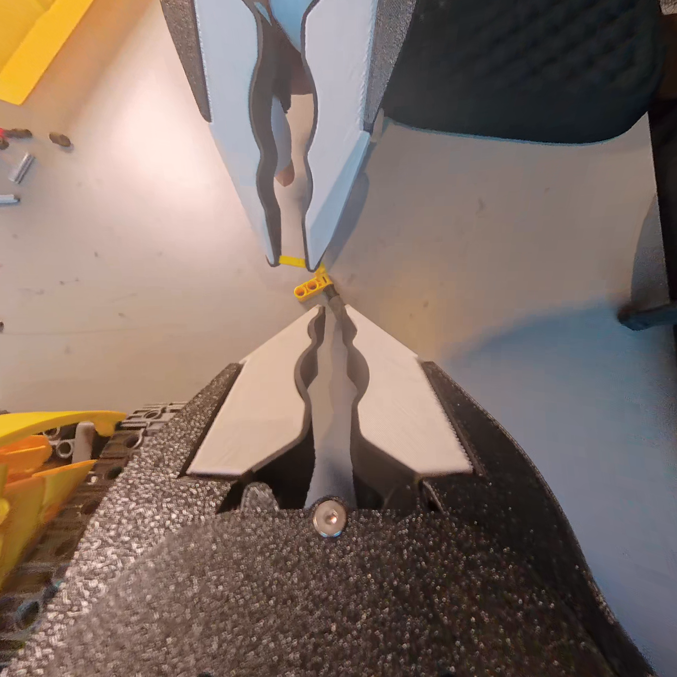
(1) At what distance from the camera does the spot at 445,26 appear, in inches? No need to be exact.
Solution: 7
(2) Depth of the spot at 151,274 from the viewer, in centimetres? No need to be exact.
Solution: 18
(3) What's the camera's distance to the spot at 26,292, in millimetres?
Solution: 182
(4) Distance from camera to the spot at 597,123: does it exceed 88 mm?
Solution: Yes.
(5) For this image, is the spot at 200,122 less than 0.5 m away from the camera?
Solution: Yes.
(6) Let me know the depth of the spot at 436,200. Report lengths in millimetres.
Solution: 181
